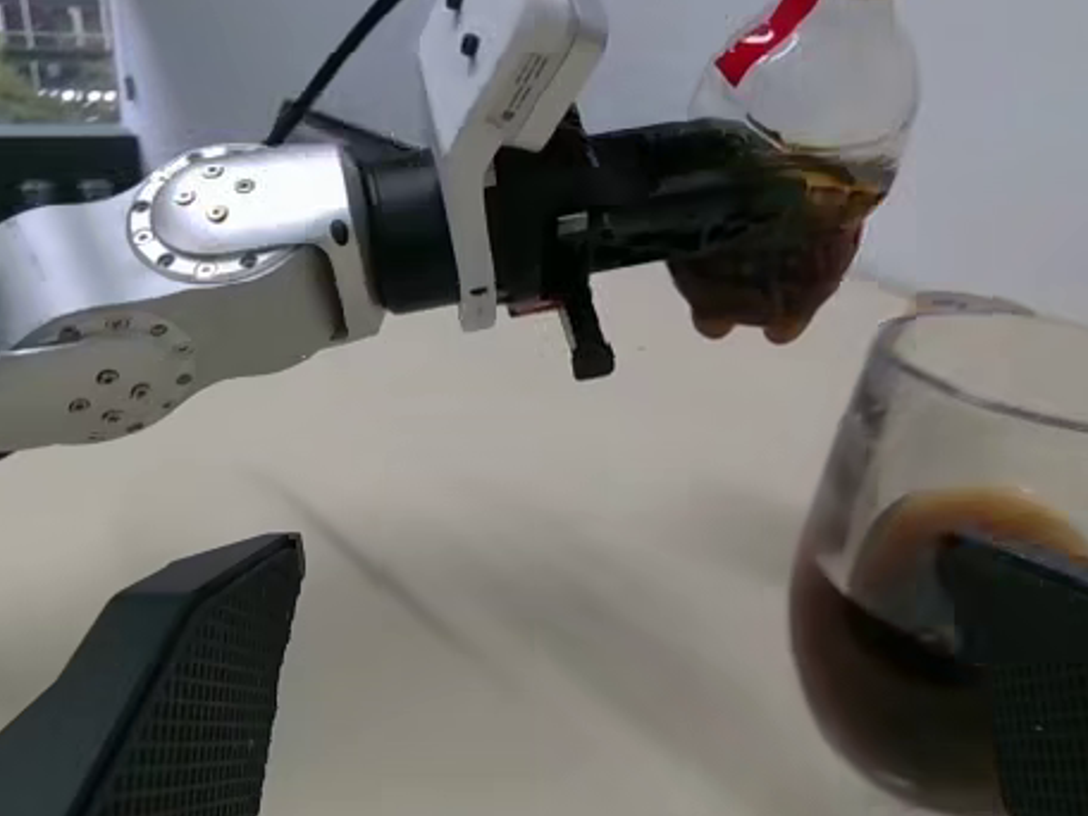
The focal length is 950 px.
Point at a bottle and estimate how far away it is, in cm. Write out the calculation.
Location: (807, 96)
Opposite edges: (696, 100), (908, 133)
Span in the image = √((908 − 696)² + (133 − 100)²) = 215 px
Real span ≈ 6.4 cm
Distance from the camera = focal length × real span / span in the image = 950 × 6.4 / 215 = 28.3 cm
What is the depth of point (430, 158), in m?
0.26
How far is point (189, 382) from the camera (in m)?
0.26
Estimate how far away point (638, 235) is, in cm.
28.1
